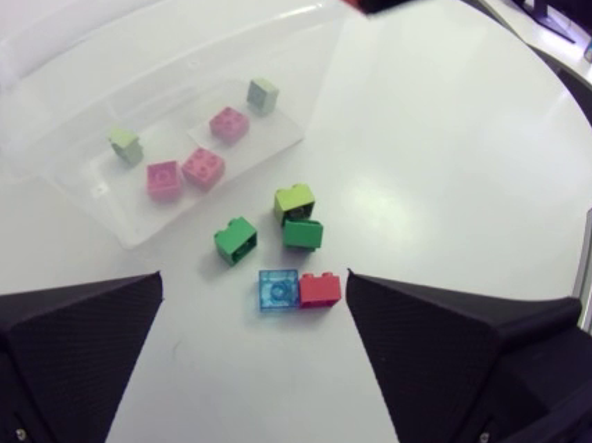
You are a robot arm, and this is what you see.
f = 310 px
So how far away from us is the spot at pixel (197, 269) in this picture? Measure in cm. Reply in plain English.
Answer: The spot at pixel (197, 269) lies at roughly 27 cm from the camera.
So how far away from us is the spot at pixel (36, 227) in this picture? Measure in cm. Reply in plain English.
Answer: The spot at pixel (36, 227) lies at roughly 26 cm from the camera.
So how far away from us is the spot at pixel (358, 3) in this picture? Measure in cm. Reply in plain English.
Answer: The spot at pixel (358, 3) lies at roughly 11 cm from the camera.
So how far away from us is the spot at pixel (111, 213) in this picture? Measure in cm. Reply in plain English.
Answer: The spot at pixel (111, 213) lies at roughly 21 cm from the camera.
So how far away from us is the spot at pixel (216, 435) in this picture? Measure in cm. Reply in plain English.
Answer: The spot at pixel (216, 435) lies at roughly 21 cm from the camera.
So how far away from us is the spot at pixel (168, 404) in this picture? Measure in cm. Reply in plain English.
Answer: The spot at pixel (168, 404) lies at roughly 21 cm from the camera.
